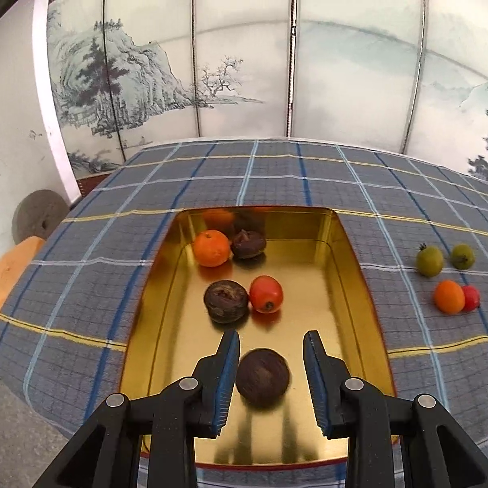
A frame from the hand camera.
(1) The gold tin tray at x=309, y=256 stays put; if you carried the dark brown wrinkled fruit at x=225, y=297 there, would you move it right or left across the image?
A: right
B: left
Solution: A
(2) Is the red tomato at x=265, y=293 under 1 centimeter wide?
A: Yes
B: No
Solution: B
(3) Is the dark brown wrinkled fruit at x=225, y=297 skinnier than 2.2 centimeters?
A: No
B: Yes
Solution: A
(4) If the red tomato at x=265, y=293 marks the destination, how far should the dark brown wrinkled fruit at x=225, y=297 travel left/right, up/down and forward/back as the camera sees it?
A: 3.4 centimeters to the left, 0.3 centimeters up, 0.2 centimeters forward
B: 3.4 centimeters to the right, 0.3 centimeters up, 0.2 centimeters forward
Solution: B
